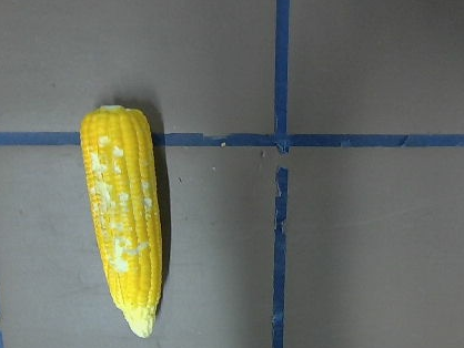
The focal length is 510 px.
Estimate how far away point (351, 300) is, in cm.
46.0
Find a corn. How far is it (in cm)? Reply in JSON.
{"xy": [122, 215], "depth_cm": 37.3}
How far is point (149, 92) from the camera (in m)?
0.394
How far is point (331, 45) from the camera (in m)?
0.397
